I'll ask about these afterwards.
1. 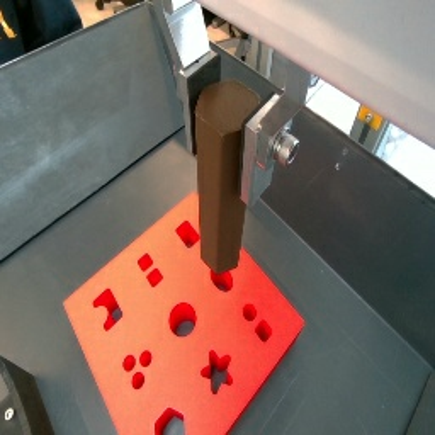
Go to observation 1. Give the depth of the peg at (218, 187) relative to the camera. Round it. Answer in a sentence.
The range from the camera to the peg at (218, 187) is 6 inches.
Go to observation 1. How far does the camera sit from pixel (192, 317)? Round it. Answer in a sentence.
Pixel (192, 317) sits 15 inches from the camera.
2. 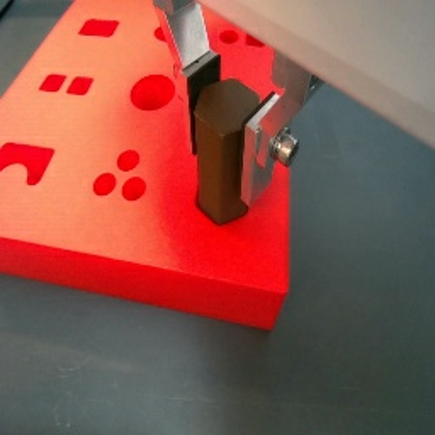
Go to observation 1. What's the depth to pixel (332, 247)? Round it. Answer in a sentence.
The camera is separated from pixel (332, 247) by 17 inches.
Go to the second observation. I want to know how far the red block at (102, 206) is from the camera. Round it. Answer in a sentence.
The range from the camera to the red block at (102, 206) is 7 inches.
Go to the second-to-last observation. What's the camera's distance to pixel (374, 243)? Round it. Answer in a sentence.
Pixel (374, 243) sits 14 inches from the camera.
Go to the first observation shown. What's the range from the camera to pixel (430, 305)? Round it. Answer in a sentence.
Pixel (430, 305) is at a depth of 13 inches.
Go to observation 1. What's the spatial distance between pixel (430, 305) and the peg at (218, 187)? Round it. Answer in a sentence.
Going straight from pixel (430, 305) to the peg at (218, 187) covers 14 inches.
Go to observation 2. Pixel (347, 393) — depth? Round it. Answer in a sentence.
The camera depth at pixel (347, 393) is 6 inches.
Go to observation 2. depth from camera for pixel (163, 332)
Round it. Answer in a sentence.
The camera is separated from pixel (163, 332) by 7 inches.
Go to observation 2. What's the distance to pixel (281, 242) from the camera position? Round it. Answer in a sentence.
Along the camera's viewing axis, pixel (281, 242) is 6 inches out.
